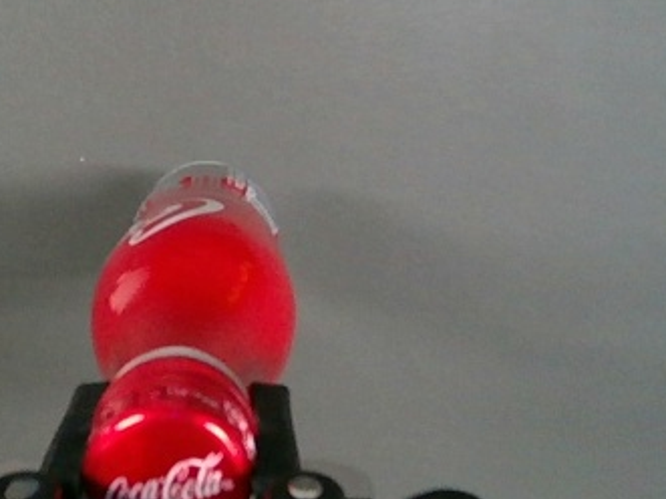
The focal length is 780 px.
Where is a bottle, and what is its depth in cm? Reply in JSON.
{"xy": [196, 306], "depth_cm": 16.8}
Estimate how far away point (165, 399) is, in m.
0.119
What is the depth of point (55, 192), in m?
0.397
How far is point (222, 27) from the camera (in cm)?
38.8
